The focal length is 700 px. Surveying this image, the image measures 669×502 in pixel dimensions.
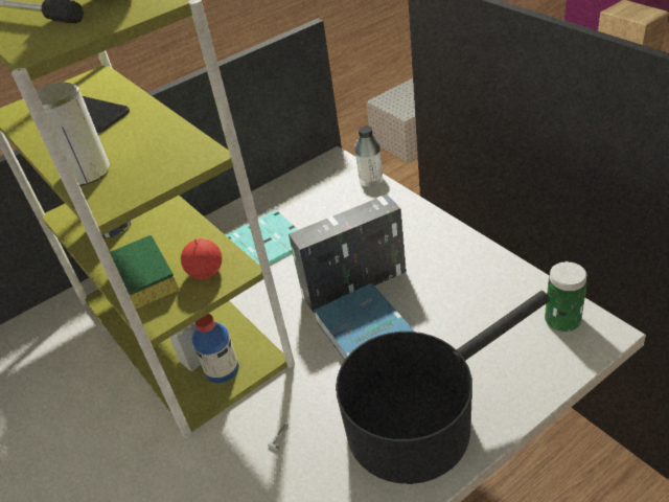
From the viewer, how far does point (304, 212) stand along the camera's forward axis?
5.070ft

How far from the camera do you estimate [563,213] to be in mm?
1597

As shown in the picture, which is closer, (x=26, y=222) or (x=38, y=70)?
(x=38, y=70)

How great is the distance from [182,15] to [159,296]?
0.434m

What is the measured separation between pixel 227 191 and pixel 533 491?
108.0 cm

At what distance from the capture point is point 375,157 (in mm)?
1539

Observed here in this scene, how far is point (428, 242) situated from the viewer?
142.0 cm

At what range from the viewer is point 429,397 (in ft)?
3.708

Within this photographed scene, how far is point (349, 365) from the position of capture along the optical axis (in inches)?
42.56

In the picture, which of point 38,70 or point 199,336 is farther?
point 199,336

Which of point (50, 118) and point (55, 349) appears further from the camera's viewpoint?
point (55, 349)

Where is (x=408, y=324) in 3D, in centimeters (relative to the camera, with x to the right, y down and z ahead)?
(12.9, 12.9, 121.9)

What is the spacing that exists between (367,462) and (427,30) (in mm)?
1071

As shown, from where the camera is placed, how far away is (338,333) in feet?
4.020

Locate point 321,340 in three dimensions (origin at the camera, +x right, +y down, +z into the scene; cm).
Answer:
(-2.4, 16.1, 125.8)

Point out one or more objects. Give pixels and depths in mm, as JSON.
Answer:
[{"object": "can", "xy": [74, 131], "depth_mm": 881}, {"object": "pot", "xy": [414, 398], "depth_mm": 1132}, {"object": "box", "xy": [349, 251], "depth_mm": 1262}, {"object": "bottle", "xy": [214, 349], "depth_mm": 1142}]

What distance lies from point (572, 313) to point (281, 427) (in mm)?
516

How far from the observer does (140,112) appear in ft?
3.494
